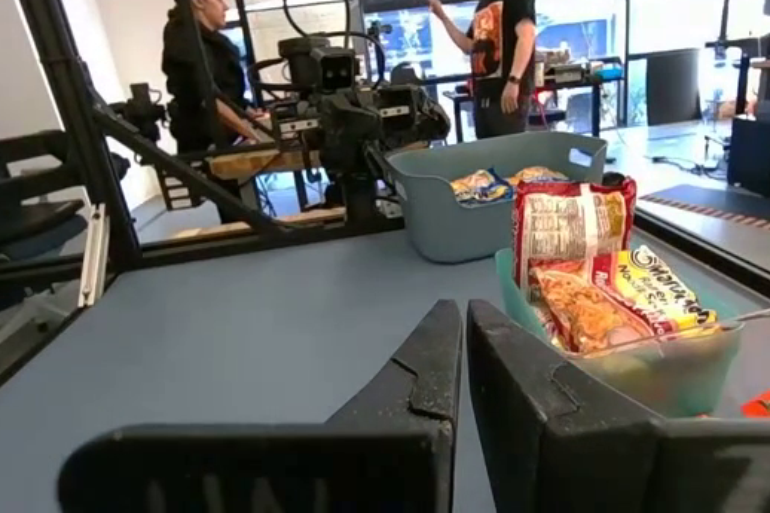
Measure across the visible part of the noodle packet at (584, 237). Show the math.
Physical size ≈ 9.9 cm
Opposite edges: (515, 241), (629, 236)
Size in pixels = sqrt((629 - 515)^2 + (241 - 236)^2) = 114 px
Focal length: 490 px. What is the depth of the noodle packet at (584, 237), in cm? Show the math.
Depth = focal length * physical size / size in pixels = 490 * 9.9 / 114 = 42.6 cm
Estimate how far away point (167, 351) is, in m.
0.521
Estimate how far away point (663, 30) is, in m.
4.696
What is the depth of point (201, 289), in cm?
68.2
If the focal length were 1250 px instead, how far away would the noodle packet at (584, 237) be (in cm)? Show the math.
Depth = focal length * physical size / size in pixels = 1250 * 9.9 / 114 = 108.6 cm
